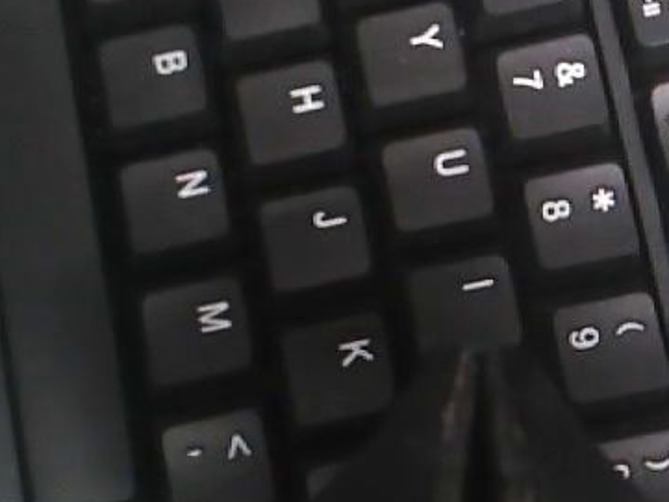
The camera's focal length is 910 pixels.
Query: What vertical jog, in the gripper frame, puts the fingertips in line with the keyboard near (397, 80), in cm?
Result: It's 4.4 cm up in the gripper's frame.
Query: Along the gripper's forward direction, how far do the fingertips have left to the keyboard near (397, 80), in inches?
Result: 1.3 in from the fingertips.
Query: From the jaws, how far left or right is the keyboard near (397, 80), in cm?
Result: It's 1.2 cm to the left.
